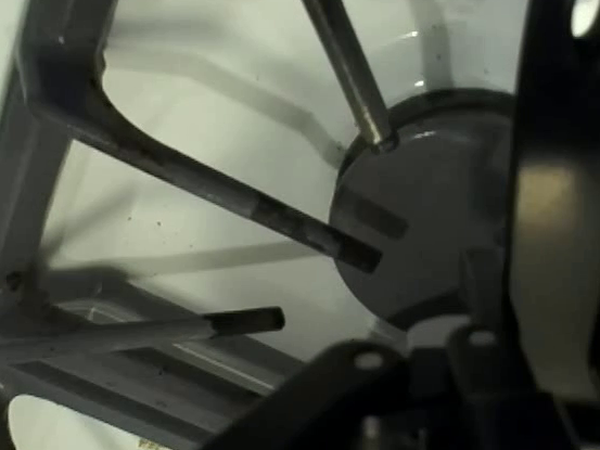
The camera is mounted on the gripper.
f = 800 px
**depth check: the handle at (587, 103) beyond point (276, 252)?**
nope

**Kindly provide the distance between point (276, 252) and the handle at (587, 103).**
About 177 mm.

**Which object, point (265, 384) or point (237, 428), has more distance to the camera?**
Point (265, 384) is the more distant one.

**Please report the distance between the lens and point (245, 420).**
Roughly 109 mm from the viewpoint.

